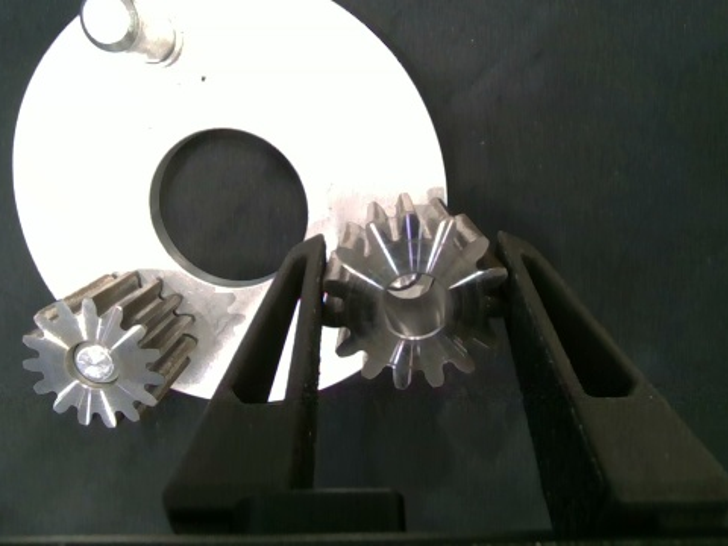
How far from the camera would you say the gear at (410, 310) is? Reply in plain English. By my estimate, the gear at (410, 310) is 11cm from the camera.
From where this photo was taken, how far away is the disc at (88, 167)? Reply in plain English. The disc at (88, 167) sits 15cm from the camera.
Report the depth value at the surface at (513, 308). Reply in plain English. The range from the camera to the surface at (513, 308) is 10cm.
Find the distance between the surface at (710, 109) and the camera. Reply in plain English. The estimated depth of the surface at (710, 109) from the camera is 15cm.
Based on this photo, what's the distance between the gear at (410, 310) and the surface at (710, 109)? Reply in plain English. The distance separating the gear at (410, 310) and the surface at (710, 109) is roughly 12cm.
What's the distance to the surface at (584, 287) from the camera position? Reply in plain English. The camera is separated from the surface at (584, 287) by 16cm.
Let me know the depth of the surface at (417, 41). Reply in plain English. The surface at (417, 41) appears at a camera distance of 15cm.
